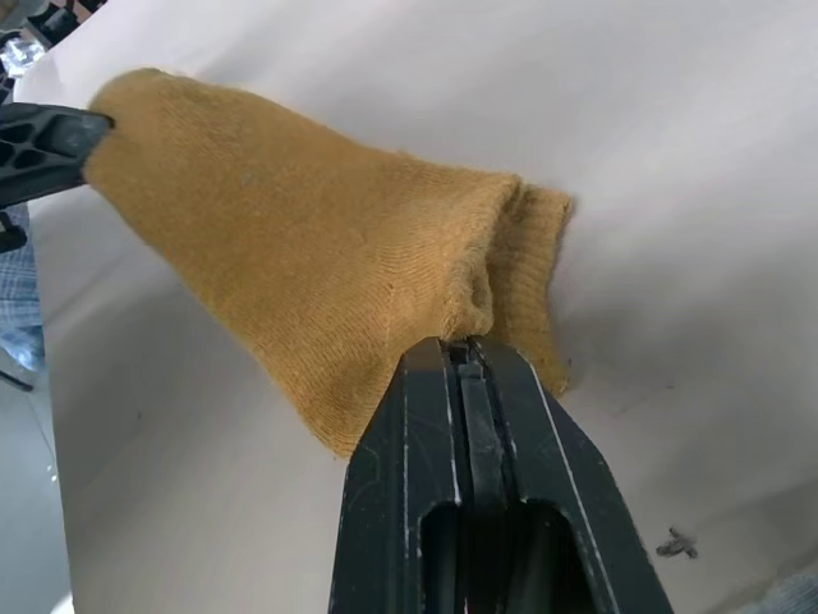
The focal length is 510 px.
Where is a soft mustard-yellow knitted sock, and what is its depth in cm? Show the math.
Position in the image: (336, 250)
Edge pixels: (127, 222), (557, 354)
Span in pixels = sqrt((557 - 127)**2 + (354 - 222)**2) = 450 px
Real span ~ 12.6 cm
Distance from the camera = focal length * real span / span in pixels = 510 * 12.6 / 450 = 14.3 cm
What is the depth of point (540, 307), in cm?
12.0
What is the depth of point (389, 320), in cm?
11.4
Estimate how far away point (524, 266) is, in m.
0.122
